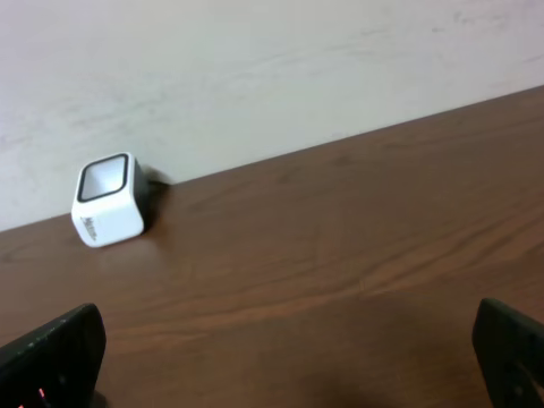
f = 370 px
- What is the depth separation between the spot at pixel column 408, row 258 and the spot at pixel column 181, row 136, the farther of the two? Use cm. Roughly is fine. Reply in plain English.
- The difference in camera distance, the spot at pixel column 181, row 136 minus the spot at pixel column 408, row 258, is 25 cm.
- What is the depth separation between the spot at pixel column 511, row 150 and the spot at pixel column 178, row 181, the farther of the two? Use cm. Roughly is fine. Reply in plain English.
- The difference in camera distance, the spot at pixel column 178, row 181 minus the spot at pixel column 511, row 150, is 19 cm.
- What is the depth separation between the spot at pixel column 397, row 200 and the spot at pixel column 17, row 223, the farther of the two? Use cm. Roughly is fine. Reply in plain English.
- The difference in camera distance, the spot at pixel column 17, row 223 minus the spot at pixel column 397, row 200, is 24 cm.
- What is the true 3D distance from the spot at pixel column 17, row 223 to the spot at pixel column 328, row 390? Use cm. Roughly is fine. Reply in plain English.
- The direct distance between the spot at pixel column 17, row 223 and the spot at pixel column 328, row 390 works out to 64 cm.
